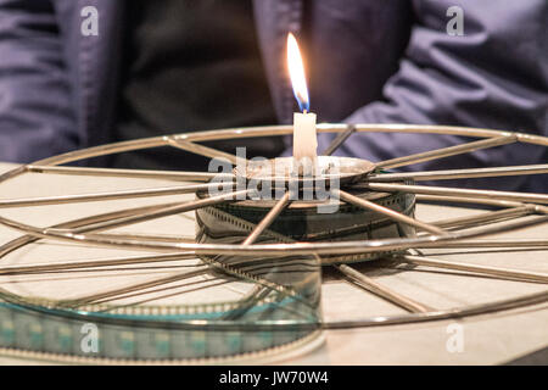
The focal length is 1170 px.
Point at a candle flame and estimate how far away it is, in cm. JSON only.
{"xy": [297, 73], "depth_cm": 67.6}
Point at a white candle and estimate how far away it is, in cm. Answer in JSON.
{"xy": [301, 118], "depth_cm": 66.0}
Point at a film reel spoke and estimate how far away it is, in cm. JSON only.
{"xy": [129, 172], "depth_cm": 74.7}
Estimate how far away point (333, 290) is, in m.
0.617
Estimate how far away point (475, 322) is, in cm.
56.6
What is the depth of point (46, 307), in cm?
55.1
